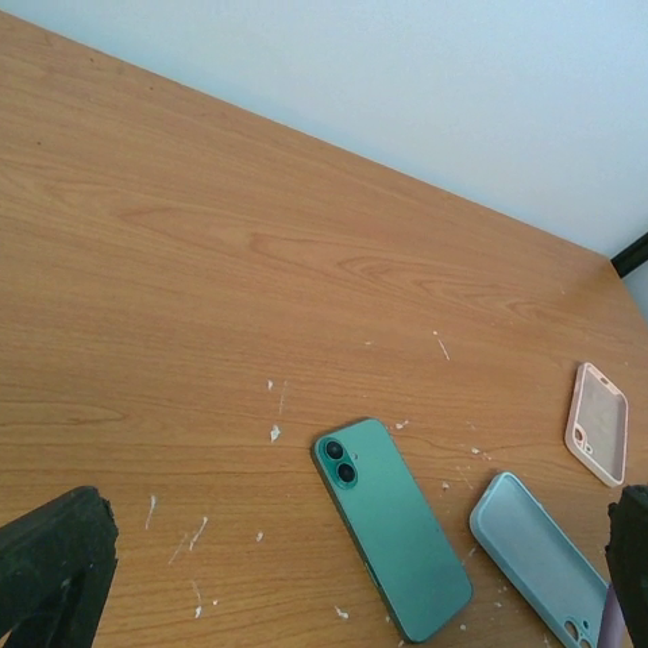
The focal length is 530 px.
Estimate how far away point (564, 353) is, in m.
0.652
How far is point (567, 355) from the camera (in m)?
0.652
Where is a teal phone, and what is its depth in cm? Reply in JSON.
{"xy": [416, 570], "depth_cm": 36.0}
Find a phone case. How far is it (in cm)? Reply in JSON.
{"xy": [596, 435], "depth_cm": 58.0}
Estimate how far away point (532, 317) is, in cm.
65.8
